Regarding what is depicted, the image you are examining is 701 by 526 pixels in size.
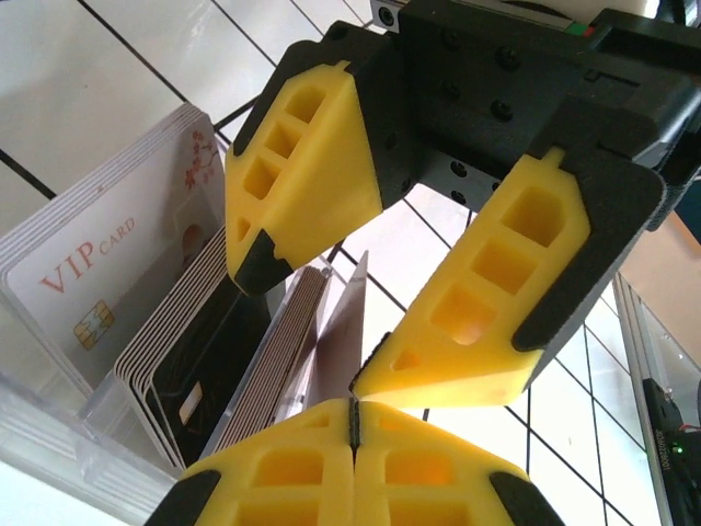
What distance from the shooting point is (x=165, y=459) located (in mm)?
129

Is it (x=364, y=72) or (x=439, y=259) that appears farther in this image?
(x=439, y=259)

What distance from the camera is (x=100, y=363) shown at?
11.7 centimetres

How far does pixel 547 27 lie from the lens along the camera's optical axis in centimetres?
9.7

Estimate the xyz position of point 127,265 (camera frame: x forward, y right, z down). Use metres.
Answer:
(0.120, -0.062, 0.000)

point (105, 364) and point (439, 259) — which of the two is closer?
point (105, 364)

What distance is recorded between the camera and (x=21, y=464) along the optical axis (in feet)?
0.430

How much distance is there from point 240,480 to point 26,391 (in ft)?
0.377

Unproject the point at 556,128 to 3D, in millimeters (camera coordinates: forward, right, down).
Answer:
(86, 42, -27)

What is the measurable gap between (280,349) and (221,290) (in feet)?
0.097

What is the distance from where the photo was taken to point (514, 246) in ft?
0.276

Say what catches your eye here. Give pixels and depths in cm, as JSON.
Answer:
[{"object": "pale VIP card", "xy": [110, 263], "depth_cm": 11.4}]

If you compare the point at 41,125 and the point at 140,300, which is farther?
the point at 41,125

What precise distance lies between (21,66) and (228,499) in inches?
8.60

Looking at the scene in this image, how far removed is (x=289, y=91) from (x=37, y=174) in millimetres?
122

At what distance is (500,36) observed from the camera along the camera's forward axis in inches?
3.90

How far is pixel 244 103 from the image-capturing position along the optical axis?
277 mm

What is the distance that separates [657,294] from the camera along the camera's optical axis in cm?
69.6
